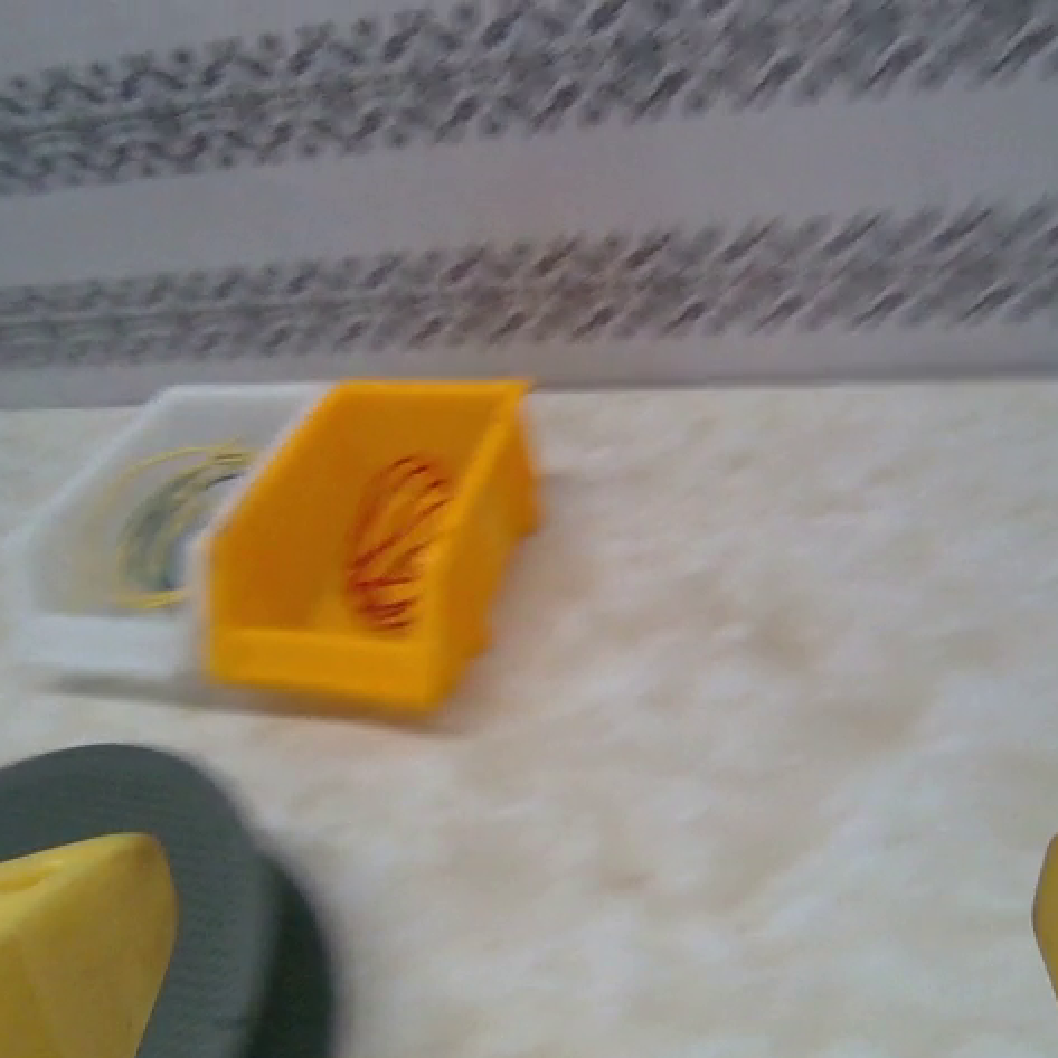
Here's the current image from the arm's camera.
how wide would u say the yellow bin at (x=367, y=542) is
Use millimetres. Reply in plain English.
I'd put it at 149 mm.
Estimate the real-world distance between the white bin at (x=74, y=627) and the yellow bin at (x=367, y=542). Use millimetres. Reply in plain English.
Around 149 mm.
